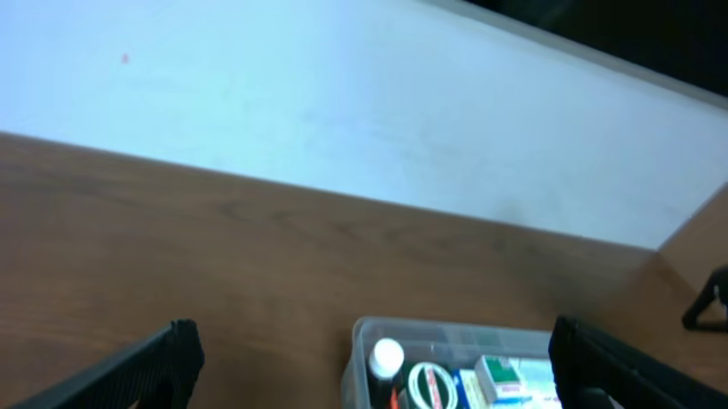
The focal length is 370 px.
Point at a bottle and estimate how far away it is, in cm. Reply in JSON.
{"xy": [385, 361], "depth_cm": 33.9}
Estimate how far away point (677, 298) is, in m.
0.821
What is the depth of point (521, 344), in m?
0.458
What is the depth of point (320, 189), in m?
0.717
